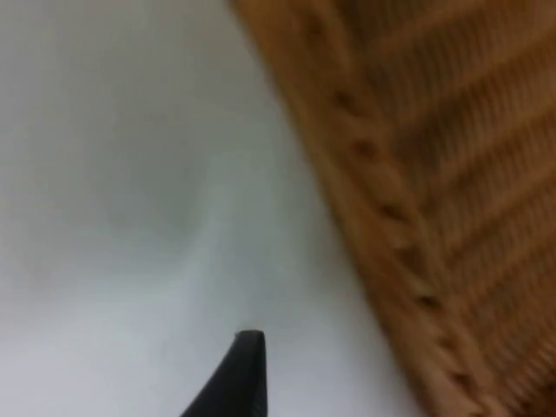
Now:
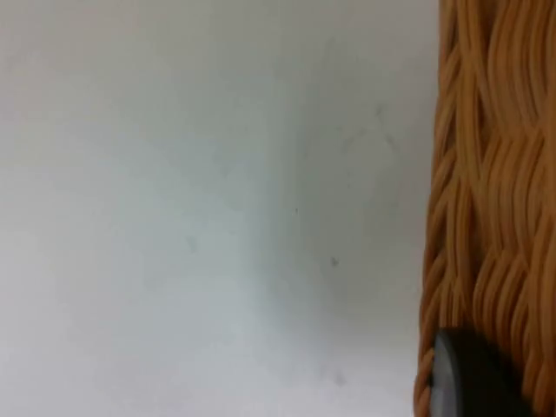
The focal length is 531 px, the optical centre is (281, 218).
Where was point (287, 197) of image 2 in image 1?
[199, 227]
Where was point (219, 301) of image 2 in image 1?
[60, 374]
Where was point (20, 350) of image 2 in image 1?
out of view
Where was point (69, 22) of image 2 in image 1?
out of view
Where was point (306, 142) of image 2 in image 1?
[240, 155]
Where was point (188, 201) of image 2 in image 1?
[43, 208]
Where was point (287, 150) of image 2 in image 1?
[213, 160]
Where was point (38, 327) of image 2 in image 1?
out of view
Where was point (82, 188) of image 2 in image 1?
out of view
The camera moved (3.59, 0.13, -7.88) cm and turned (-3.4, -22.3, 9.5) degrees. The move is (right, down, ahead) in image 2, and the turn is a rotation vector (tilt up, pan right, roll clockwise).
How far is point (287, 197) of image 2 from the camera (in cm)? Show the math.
In image 1: (199, 227)
Lens distortion: small
Corrected for the turn = (199, 227) rotated by (3.4, 22.3, -9.5) degrees = (408, 191)
Disparity in x = 408 - 287 = 121 px
Pixels from centre = 408 - 281 = 127 px
Depth = (focal length · move right - pixels from centre · move ahead) / disparity = (531 · 3.59 - 127 · (-7.88)) / 121 = (1906.29 - (-1000.76)) / 121 = 2907.05 / 121 = 24.0 cm
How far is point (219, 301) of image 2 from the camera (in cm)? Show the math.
In image 1: (60, 374)
Lens distortion: small
Corrected for the turn = (60, 374) rotated by (3.4, 22.3, -9.5) degrees = (302, 346)
Disparity in x = 302 - 219 = 83 px
Pixels from centre = 302 - 281 = 21 px
Depth = (focal length · move right - pixels from centre · move ahead) / disparity = (531 · 3.59 - 21 · (-7.88)) / 83 = (1906.29 - (-165.48)) / 83 = 2071.77 / 83 = 25.0 cm
